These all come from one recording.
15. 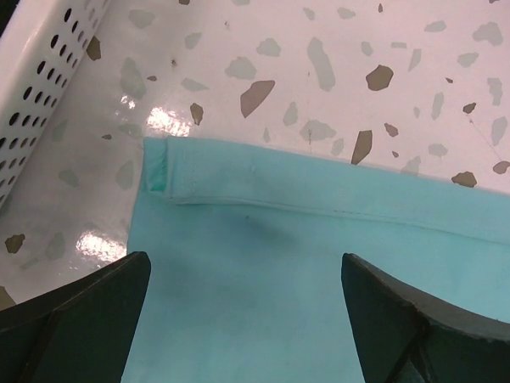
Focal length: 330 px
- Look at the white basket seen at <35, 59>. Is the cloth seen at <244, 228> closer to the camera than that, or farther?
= farther
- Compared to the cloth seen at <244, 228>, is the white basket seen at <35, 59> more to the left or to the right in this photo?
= left
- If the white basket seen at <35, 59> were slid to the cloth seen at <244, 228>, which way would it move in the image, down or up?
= down
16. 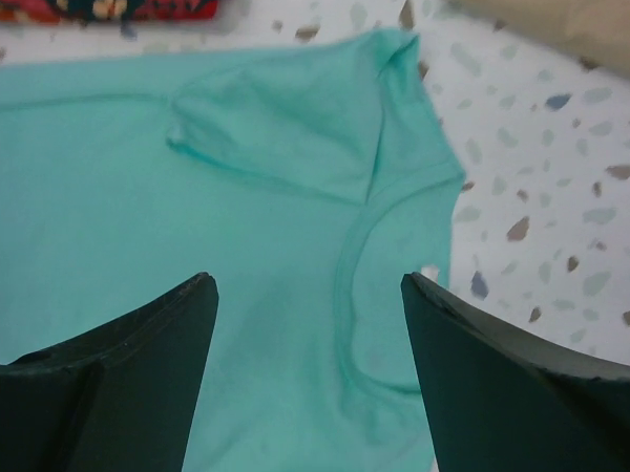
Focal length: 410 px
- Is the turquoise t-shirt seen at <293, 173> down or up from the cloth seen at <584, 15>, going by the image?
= down
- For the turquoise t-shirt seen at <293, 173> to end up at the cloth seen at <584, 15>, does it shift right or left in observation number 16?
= right
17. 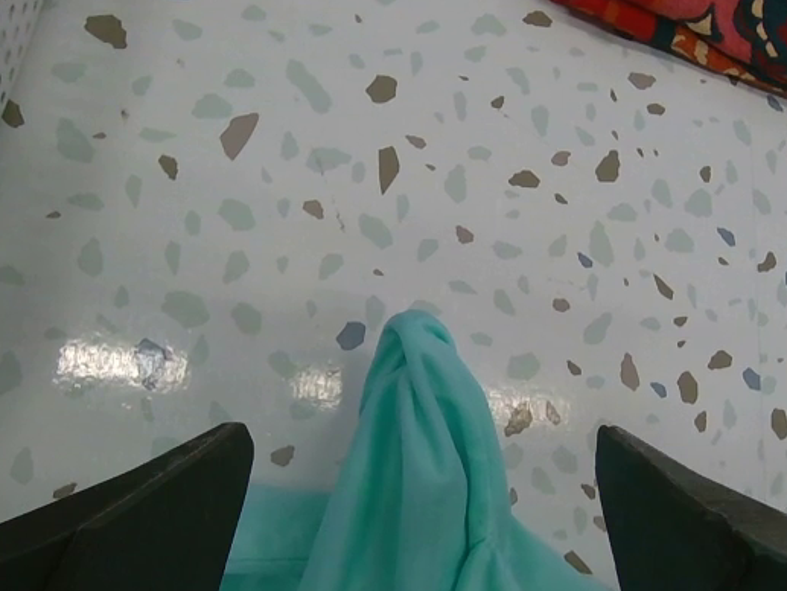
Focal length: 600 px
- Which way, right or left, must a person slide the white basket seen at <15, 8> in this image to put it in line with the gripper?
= right
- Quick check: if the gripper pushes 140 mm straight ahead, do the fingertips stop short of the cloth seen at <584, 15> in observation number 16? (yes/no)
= yes
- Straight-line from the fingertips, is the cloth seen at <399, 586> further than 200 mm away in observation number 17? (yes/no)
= no
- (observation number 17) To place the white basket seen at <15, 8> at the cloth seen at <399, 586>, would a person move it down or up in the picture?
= down
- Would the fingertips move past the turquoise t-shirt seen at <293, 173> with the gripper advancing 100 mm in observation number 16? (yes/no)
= no
